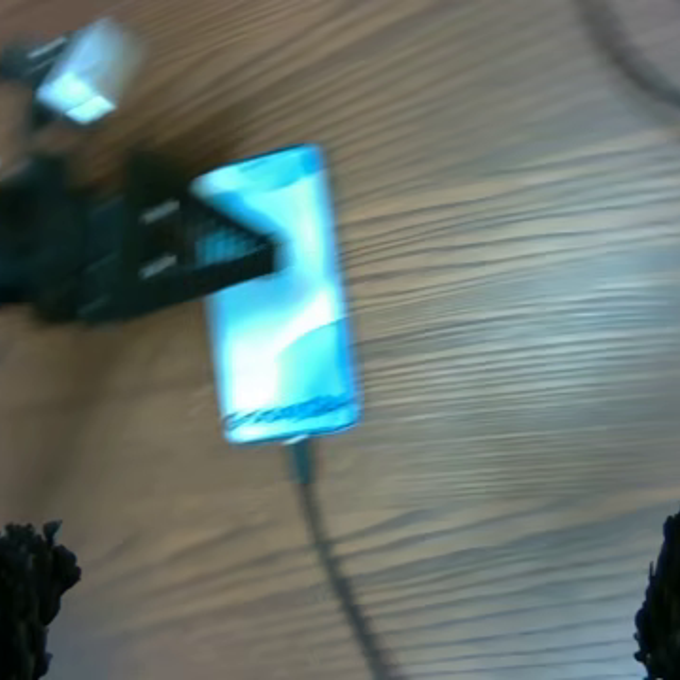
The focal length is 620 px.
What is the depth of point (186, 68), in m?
0.377
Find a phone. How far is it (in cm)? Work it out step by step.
Position in the image: (278, 314)
Opposite edges: (256, 159), (295, 438)
Size in the image = sqrt((295 - 256)^2 + (438 - 159)^2) = 282 px
Actual size ≈ 15.7 cm
Distance = focal length * actual size / size in the image = 620 * 15.7 / 282 = 34.5 cm
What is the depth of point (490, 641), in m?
0.301
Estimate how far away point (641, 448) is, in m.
0.281
